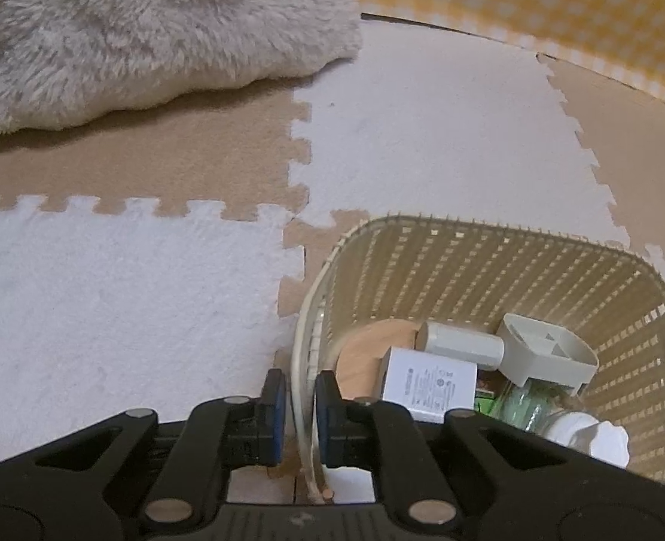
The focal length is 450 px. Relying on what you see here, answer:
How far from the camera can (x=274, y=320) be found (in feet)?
0.841

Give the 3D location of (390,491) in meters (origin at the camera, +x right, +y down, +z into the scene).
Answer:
(0.010, 0.036, 0.067)

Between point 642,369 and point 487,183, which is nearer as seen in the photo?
point 642,369

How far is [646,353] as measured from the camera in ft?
0.663

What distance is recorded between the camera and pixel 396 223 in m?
0.187

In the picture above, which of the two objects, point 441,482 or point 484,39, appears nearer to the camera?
point 441,482

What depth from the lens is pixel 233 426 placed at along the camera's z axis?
0.101 meters

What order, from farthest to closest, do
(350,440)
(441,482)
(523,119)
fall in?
1. (523,119)
2. (350,440)
3. (441,482)

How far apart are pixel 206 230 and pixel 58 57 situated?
16.8 centimetres

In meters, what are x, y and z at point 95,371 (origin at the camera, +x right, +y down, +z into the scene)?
(-0.134, 0.058, 0.224)

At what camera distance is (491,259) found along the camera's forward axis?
20.8 centimetres

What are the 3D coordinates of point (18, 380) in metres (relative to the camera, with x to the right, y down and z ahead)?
(-0.184, 0.065, 0.211)

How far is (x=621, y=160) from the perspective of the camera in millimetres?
392

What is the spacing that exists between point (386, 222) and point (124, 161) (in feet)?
0.722

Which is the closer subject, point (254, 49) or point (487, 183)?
point (254, 49)

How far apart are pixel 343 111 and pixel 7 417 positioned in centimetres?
33.4

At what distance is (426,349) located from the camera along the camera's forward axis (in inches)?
8.74

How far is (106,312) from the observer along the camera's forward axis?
0.795ft

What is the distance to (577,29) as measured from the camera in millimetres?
431

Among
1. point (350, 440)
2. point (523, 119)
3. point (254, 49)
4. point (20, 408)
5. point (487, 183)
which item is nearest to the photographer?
point (350, 440)

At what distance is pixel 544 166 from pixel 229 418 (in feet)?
1.183

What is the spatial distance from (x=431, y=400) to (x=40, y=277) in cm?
24.7

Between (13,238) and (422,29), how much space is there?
1.504 ft
